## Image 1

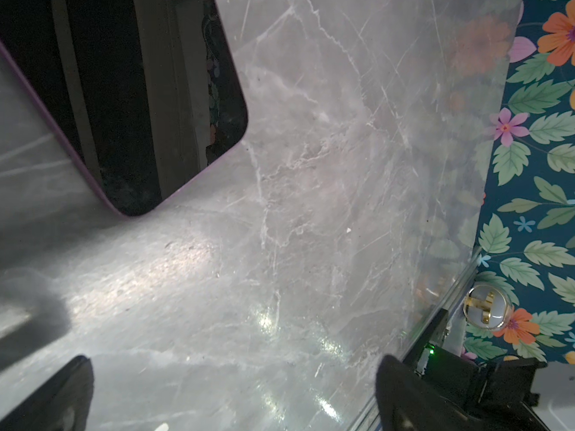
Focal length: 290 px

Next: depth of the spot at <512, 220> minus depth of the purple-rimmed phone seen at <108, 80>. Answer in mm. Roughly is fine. 559
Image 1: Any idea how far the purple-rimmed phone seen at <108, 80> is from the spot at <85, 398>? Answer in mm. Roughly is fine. 95
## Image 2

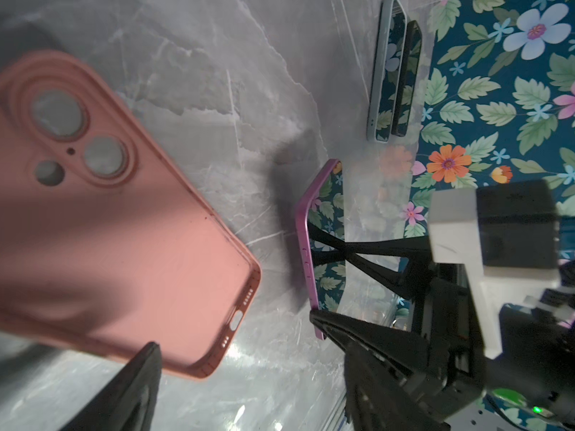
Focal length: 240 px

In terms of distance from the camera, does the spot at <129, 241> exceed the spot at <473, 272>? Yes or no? no
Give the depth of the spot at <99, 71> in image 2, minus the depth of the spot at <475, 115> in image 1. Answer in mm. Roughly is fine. -359
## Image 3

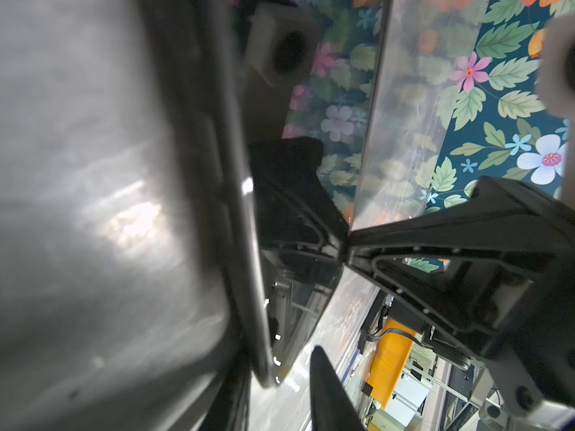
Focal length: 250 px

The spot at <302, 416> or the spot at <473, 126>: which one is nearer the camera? spot at <302, 416>
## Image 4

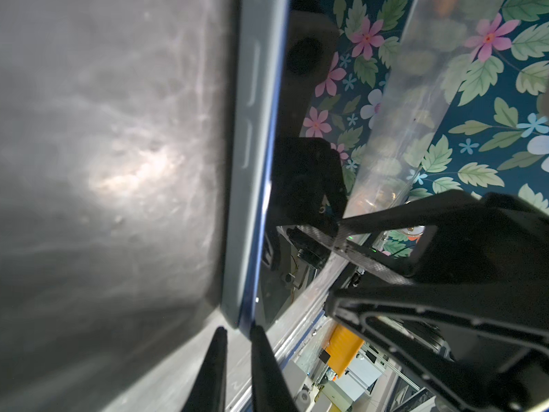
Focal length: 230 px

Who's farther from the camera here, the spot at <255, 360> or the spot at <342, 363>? spot at <342, 363>
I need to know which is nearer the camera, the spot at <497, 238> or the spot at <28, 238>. spot at <28, 238>
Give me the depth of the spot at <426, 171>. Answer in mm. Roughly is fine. 594
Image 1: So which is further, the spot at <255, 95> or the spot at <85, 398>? spot at <255, 95>
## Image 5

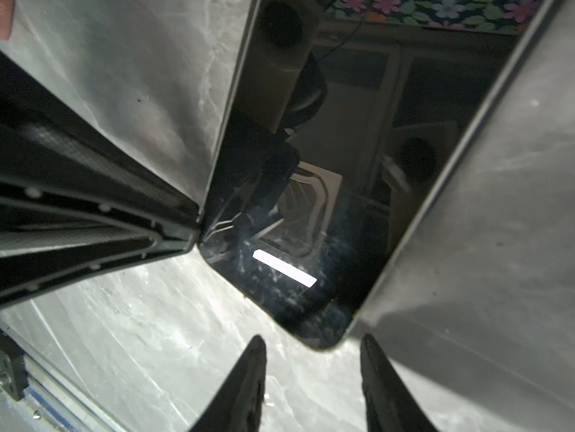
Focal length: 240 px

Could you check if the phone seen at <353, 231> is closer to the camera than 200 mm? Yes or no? yes
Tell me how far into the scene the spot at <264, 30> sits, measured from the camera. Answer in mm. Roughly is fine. 86
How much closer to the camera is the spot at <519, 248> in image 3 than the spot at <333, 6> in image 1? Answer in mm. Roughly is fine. 75
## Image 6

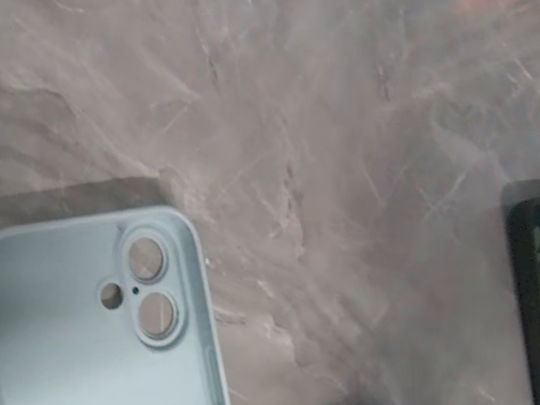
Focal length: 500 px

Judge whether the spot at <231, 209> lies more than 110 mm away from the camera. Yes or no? yes
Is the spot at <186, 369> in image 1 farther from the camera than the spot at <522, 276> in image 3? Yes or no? yes
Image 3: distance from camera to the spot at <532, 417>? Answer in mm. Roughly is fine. 88
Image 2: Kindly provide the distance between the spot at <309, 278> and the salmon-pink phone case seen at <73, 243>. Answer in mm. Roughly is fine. 155
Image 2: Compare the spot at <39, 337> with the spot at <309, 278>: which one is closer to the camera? spot at <39, 337>
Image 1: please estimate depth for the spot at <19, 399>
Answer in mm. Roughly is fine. 87
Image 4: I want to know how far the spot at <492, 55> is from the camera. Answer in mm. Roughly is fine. 463
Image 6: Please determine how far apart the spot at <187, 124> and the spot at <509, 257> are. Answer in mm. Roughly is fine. 230
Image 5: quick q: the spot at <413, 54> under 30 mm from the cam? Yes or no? no
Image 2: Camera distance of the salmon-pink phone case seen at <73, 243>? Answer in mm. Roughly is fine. 80
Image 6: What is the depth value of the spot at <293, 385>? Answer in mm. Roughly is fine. 195
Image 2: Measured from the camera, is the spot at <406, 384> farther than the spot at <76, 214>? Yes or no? yes
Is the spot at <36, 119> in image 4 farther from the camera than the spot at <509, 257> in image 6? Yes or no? no
